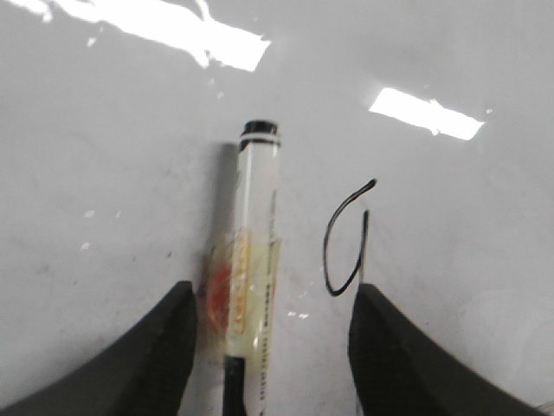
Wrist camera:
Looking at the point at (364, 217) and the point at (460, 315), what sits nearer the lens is the point at (364, 217).
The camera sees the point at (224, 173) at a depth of 16.5 centimeters.
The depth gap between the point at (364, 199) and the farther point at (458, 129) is 5.2 centimeters.
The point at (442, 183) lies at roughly 25.4 centimeters from the camera.
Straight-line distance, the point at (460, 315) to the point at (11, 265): 23.5 centimeters.
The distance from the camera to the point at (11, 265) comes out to 12.6 centimeters.
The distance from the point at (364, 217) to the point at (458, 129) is 10.0 centimeters.
